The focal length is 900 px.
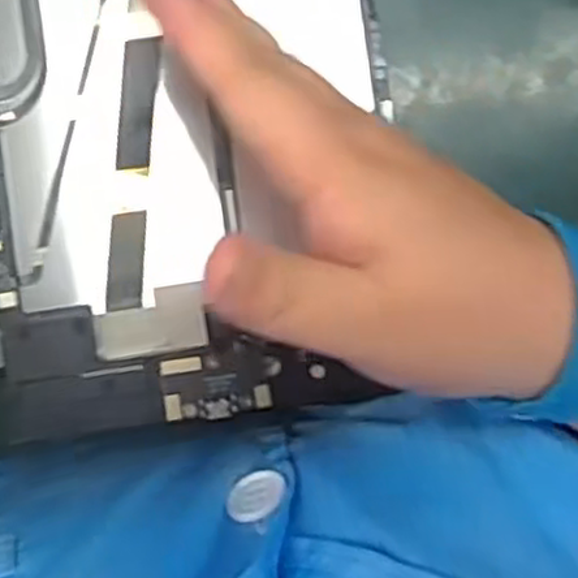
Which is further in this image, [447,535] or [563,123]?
[563,123]

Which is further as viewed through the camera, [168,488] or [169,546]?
[168,488]

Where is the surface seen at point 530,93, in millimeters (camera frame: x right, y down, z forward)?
(100, -82, 374)

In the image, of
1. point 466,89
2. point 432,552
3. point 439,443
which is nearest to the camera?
point 432,552

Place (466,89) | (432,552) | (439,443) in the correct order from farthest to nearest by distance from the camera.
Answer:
1. (466,89)
2. (439,443)
3. (432,552)

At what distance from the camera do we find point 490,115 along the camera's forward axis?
1.217 feet

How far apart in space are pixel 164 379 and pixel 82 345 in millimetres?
30

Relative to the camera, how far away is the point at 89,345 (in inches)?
12.09

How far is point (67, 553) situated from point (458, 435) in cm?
12.2

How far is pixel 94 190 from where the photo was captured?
306 millimetres

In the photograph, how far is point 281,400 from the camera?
0.314 m

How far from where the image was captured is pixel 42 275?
30.5 cm

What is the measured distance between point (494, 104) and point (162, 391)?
18.1 cm

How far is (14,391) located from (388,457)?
0.409 feet

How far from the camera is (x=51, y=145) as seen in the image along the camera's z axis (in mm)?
303

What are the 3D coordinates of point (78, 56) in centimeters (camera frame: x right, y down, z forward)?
(-7.3, -8.1, 30.3)

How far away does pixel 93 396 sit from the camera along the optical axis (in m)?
0.309

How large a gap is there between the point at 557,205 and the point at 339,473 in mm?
160

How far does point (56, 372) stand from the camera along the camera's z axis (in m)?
0.305

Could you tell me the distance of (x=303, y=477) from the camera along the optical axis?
0.284 metres

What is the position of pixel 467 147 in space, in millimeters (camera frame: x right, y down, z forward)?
(73, -58, 370)

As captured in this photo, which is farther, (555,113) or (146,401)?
(555,113)

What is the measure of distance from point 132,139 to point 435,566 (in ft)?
0.544
